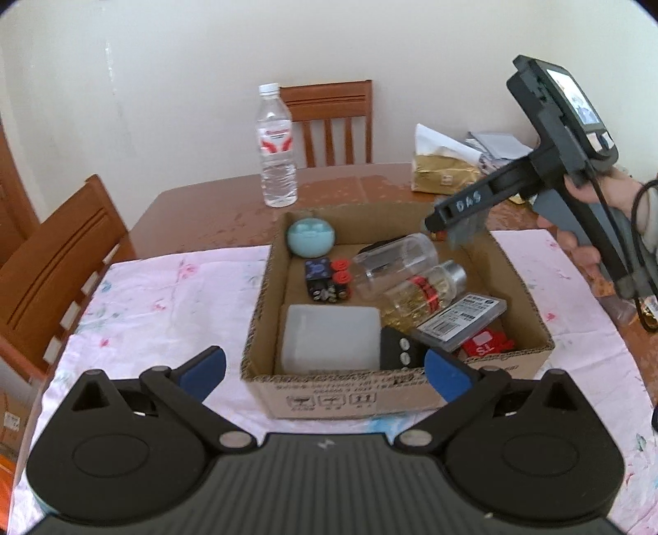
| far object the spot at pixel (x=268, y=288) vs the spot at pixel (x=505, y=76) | The spot at pixel (x=505, y=76) |
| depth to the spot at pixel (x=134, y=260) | 45 centimetres |
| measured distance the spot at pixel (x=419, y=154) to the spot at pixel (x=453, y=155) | 7 centimetres |
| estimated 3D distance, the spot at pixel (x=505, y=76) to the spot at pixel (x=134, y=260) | 157 centimetres |
